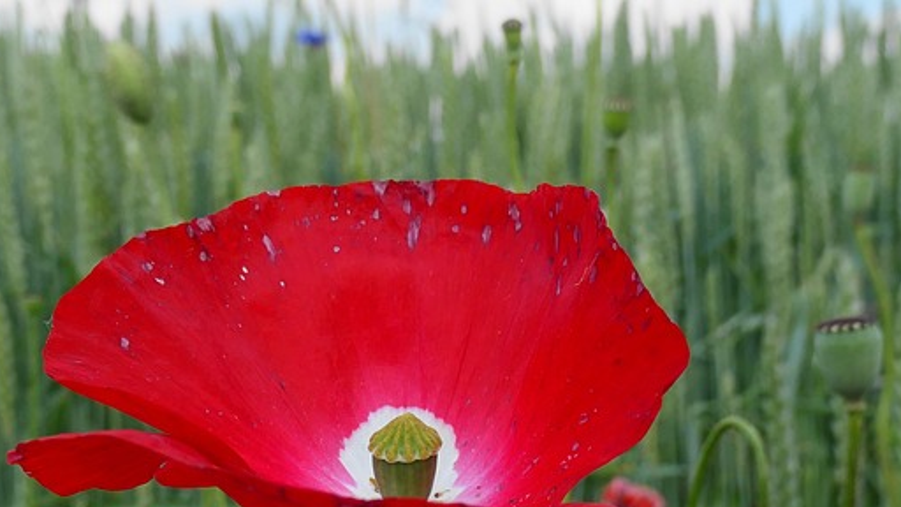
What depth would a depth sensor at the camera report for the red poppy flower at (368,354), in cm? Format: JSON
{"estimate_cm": 29.3}
